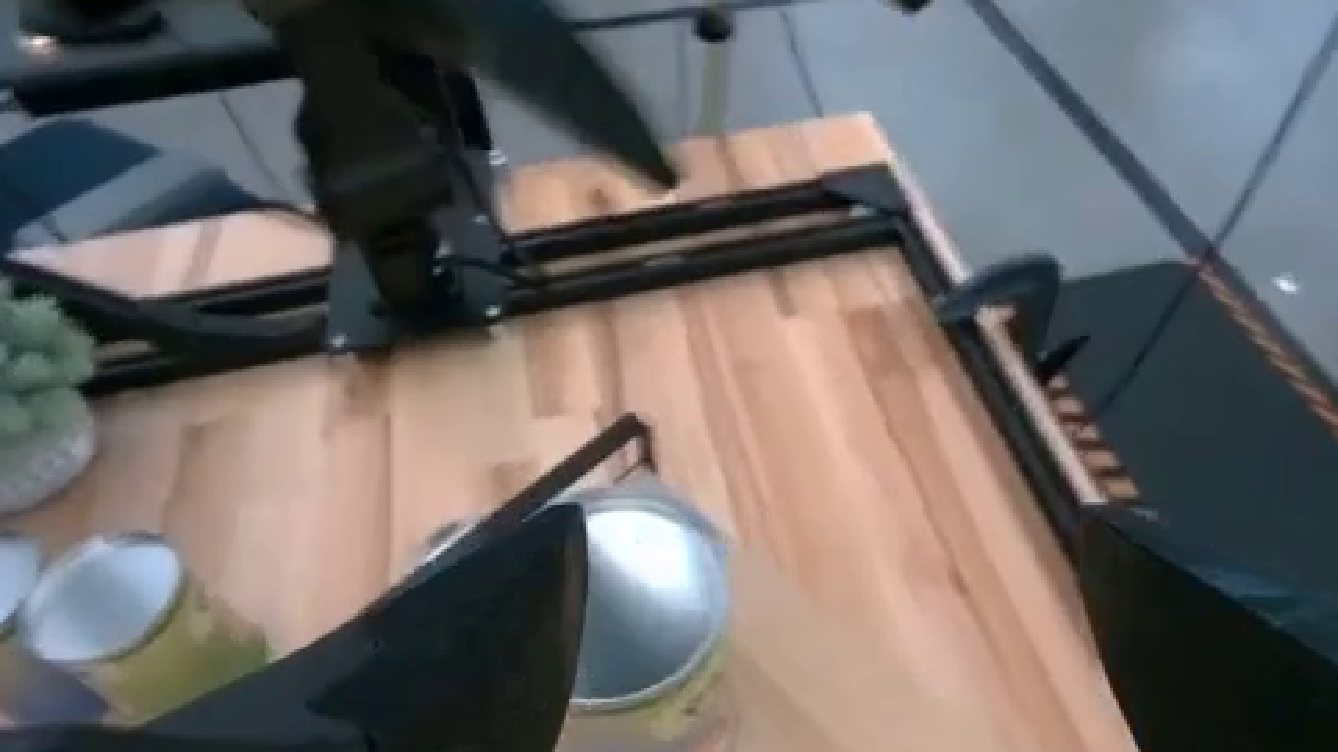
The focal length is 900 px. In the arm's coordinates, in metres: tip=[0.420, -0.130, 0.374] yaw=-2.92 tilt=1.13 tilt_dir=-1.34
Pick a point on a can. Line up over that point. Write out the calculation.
Can: pixel (123, 622)
Spot straight below the gripper: below the picture
Gap right in the picture ≈ -0.308 m
Gap up in the picture ≈ 0.139 m
Picture right, in the arm's axes = (cos(yaw), sin(yaw)) = (cos(-2.92), sin(-2.92)) = (-0.976, -0.220)
Picture up, in the arm's axes = (-sin(yaw), cos(yaw)) = (0.220, -0.976)
Move = gap right * picture right + gap up * picture up = -0.308 * (-0.976, -0.220) + 0.139 * (0.220, -0.976) = (0.331, -0.068) m
Target = tip + move = (0.420, -0.130) + (0.331, -0.068) = (0.751, -0.198) m
Distance to move = sqrt(0.331^2 + (-0.068)^2) = 0.338 m
Lined up to begin with (within 0.02 m)? 0.338 >= 0.02, so no
